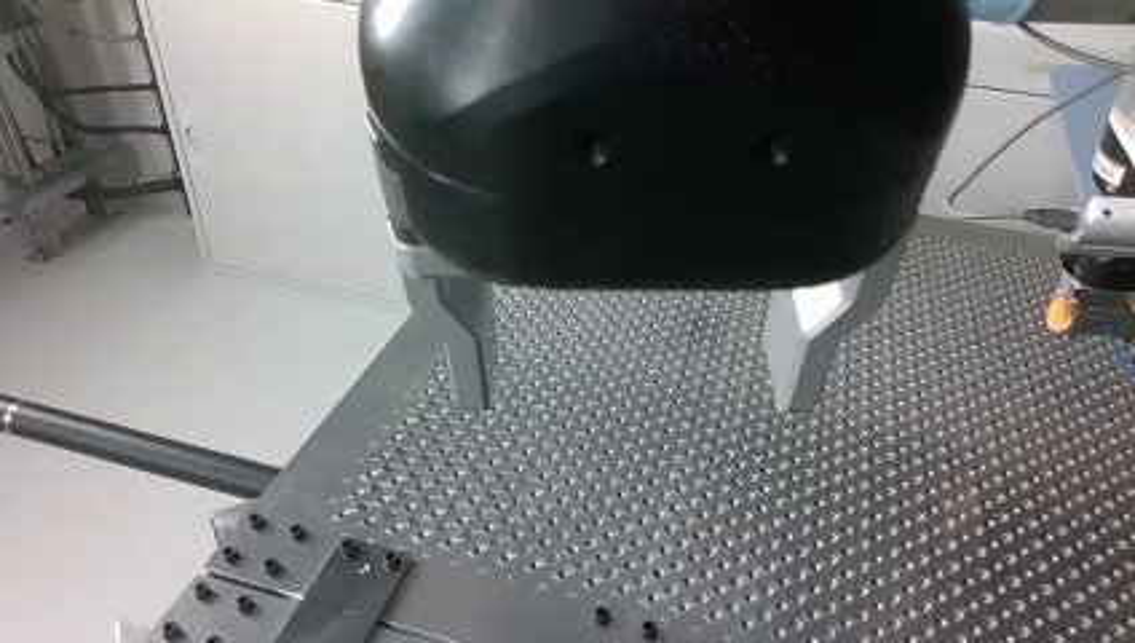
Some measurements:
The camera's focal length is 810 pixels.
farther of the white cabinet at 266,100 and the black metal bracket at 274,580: the white cabinet
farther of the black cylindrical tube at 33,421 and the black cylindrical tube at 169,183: the black cylindrical tube at 169,183
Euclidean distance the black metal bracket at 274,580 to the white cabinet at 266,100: 148.7 cm
